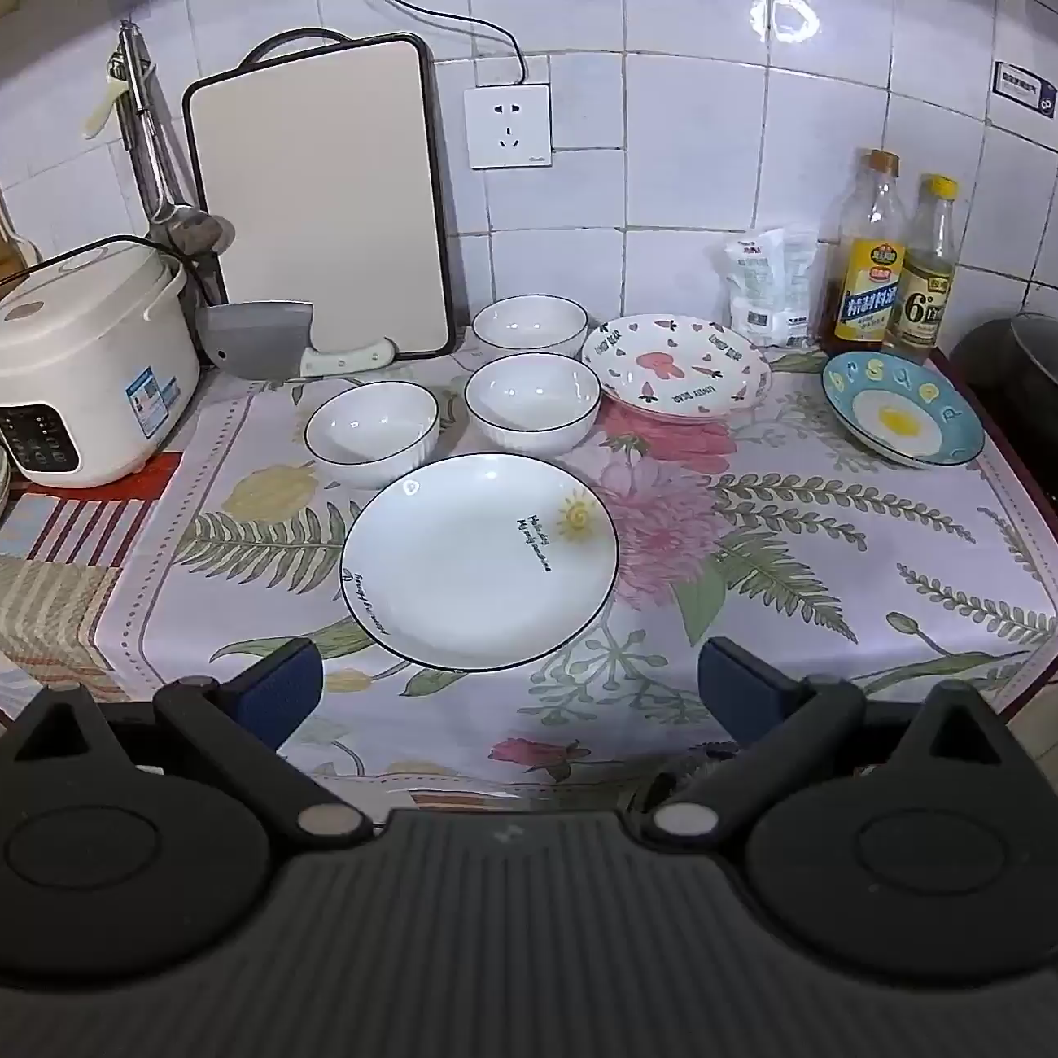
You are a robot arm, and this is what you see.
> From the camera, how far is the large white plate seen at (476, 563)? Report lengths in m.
0.469
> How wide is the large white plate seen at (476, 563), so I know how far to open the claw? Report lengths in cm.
20.4
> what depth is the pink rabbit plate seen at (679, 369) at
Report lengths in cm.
62.8
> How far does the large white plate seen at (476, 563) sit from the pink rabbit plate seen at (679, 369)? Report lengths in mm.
327
